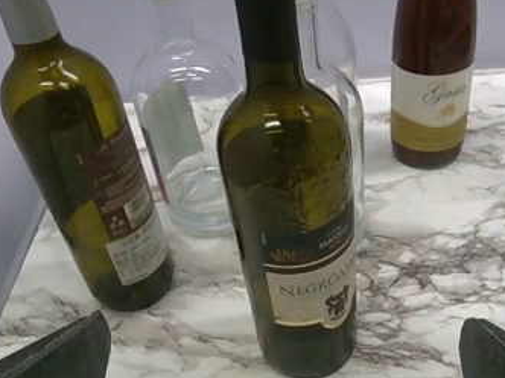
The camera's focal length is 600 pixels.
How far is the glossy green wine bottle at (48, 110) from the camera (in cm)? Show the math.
Physical size ≈ 7.1 cm
Edge pixels: (10, 130), (111, 80)
Apparent size = √((111 − 10)² + (130 − 80)²) = 113 px
Depth = focal length × physical size / apparent size = 600 × 7.1 / 113 = 37.7 cm
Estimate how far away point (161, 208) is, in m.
0.587
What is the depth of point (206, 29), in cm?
69.5
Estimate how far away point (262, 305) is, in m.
0.384
